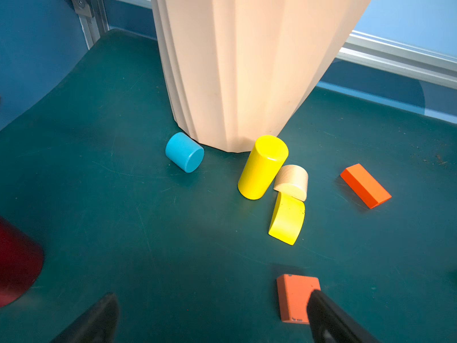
In the end effector's own frame, reaching the orange block at pixel 293,294 takes a move of 0.060 m right, 0.042 m down and 0.029 m forward.
